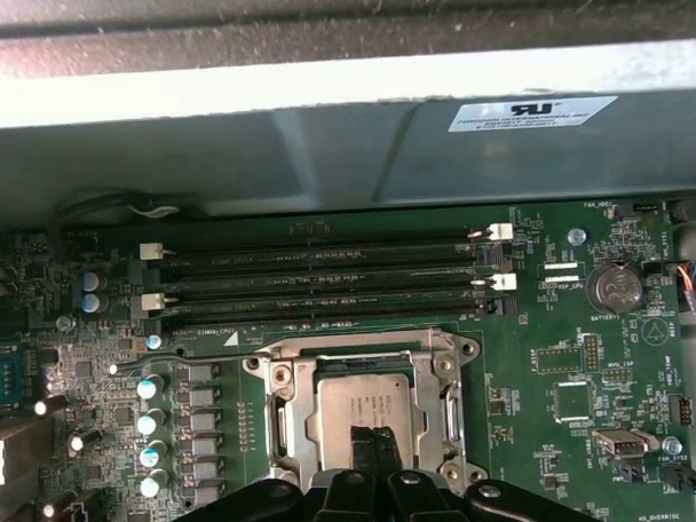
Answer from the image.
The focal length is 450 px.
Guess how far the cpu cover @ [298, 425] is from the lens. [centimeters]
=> 18.9
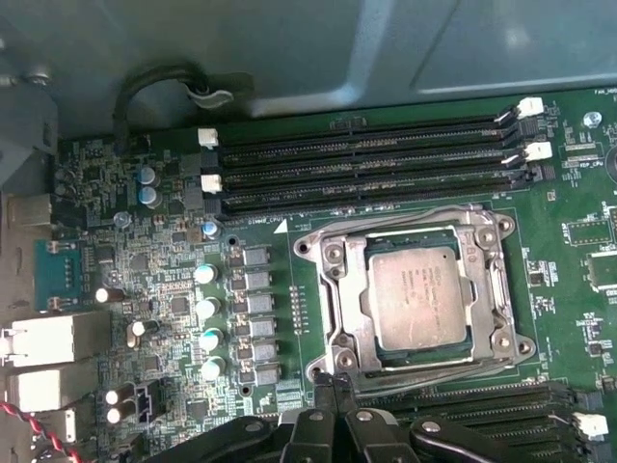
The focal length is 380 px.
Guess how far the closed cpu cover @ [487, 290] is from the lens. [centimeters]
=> 16.7
